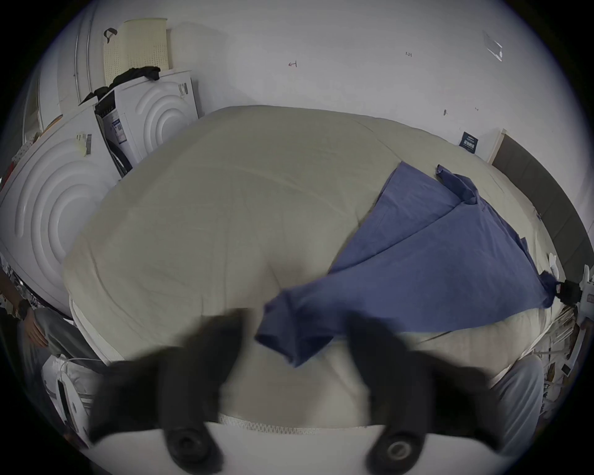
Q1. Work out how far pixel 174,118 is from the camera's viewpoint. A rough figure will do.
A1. 623mm

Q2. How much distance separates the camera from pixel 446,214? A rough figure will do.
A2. 257mm

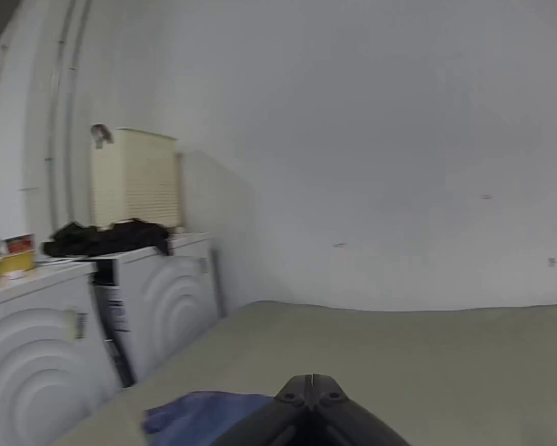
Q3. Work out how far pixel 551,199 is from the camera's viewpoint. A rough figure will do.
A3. 865mm

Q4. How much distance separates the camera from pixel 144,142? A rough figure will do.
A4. 1209mm

